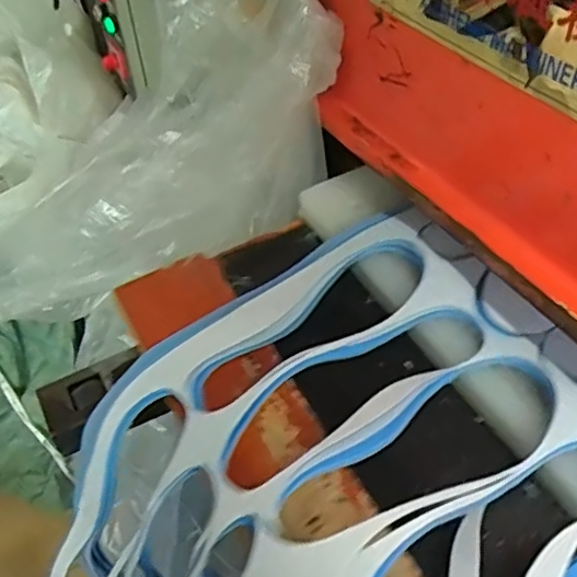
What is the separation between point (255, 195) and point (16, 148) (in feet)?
2.042

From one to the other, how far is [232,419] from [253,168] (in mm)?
307

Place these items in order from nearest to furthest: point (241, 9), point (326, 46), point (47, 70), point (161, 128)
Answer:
point (326, 46)
point (241, 9)
point (161, 128)
point (47, 70)

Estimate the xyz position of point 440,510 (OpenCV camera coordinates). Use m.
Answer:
(0.107, 0.157, 0.455)

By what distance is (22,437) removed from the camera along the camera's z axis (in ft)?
4.358

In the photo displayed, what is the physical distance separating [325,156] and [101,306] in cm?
47.1

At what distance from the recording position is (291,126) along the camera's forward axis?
0.690 meters

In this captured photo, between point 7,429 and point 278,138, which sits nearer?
point 278,138

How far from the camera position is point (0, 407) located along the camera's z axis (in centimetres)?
131.5

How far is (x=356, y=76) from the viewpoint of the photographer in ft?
2.174

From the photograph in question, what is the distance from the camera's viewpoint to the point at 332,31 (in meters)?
0.661

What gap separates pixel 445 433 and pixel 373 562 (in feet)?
0.551

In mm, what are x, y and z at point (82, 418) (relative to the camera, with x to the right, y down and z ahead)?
(-205, 129, 626)

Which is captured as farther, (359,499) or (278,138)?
(278,138)

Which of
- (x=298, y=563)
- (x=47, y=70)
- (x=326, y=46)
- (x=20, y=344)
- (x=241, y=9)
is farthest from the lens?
(x=20, y=344)

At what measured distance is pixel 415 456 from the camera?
54.8cm

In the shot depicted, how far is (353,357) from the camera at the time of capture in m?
0.601

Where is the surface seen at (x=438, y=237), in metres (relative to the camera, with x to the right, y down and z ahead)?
(0.156, -0.054, 0.659)

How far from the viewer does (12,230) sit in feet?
2.730

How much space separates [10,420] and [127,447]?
0.626m

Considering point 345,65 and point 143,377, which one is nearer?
point 143,377

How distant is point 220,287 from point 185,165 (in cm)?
15.0

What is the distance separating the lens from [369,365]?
611 millimetres
